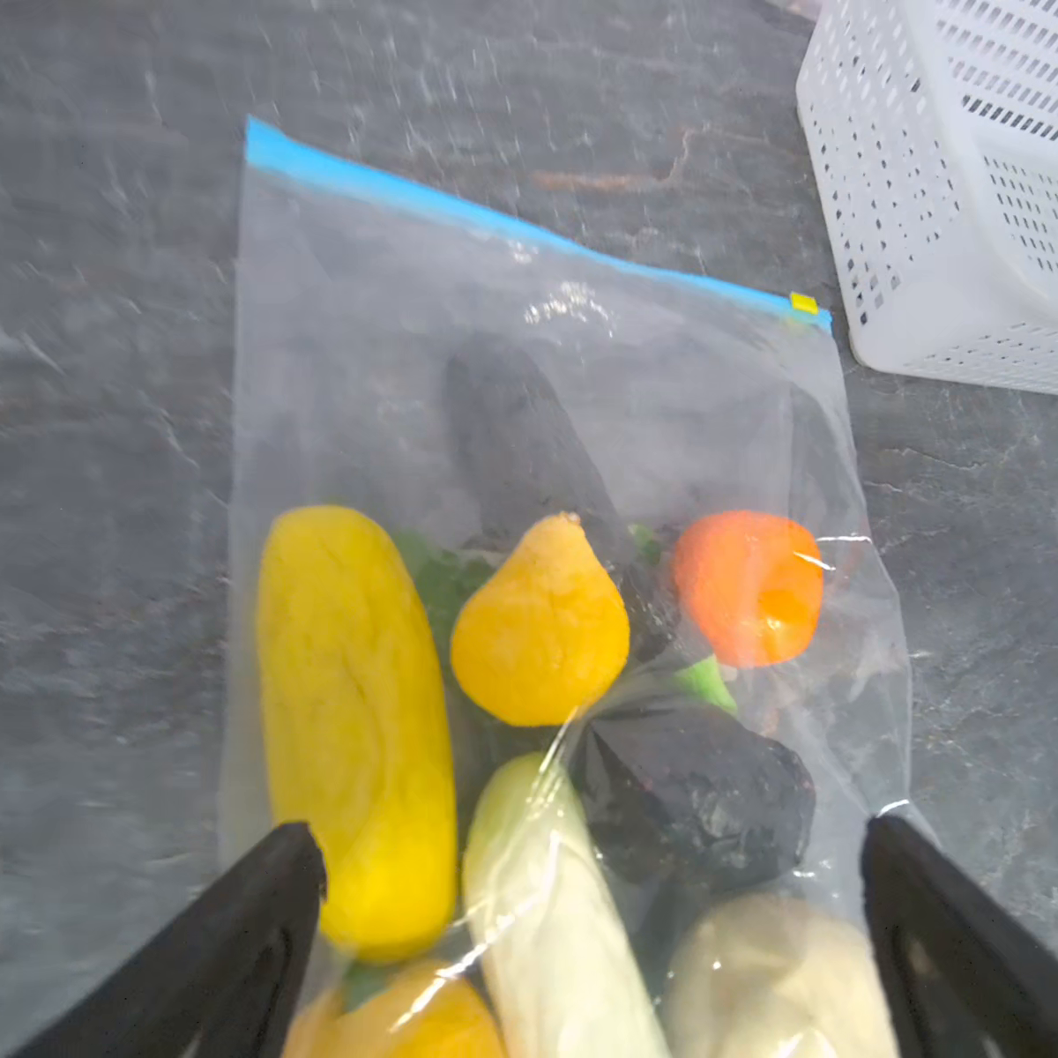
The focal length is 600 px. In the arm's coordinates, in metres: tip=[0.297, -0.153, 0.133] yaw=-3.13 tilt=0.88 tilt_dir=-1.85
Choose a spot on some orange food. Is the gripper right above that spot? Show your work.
Orange food: at (747, 560)
Spot straight below the gripper: (468, 818)
Error right in the image ≈ 0.097 m
Error up in the image ≈ 0.081 m
Image right, in the arm's axes = (cos(yaw), sin(yaw)) = (cos(-3.13), sin(-3.13)) = (-1.000, -0.012)
Image up, in the arm's axes = (-sin(yaw), cos(yaw)) = (0.012, -1.000)
Move = error right * image right + error up * image up = 0.097 * (-1.000, -0.012) + 0.081 * (0.012, -1.000) = (-0.096, -0.082) m
Goal = tip + move = (0.297, -0.153) + (-0.096, -0.082) = (0.201, -0.235) m
Length of the move = sqrt((-0.096)^2 + (-0.082)^2) = 0.126 m
Lined up (within 0.02 m)? 0.126 >= 0.02, so no
